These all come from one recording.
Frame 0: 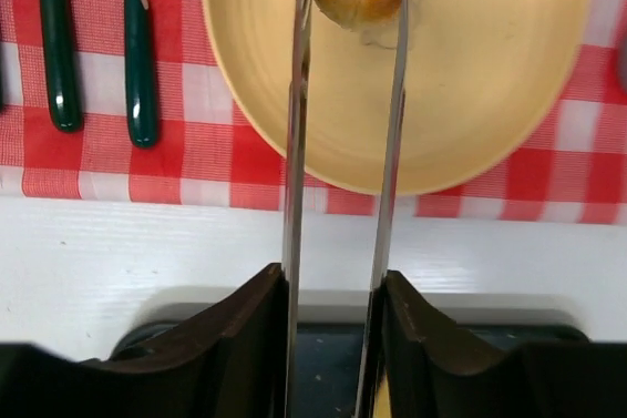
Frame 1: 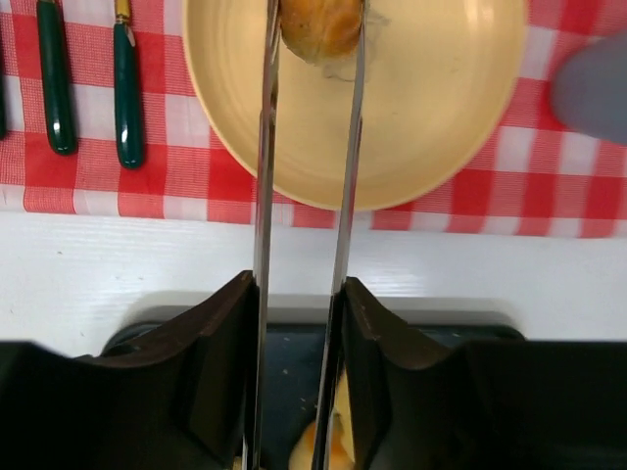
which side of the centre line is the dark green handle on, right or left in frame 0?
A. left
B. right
A. left
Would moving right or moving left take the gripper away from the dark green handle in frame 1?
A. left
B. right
B. right
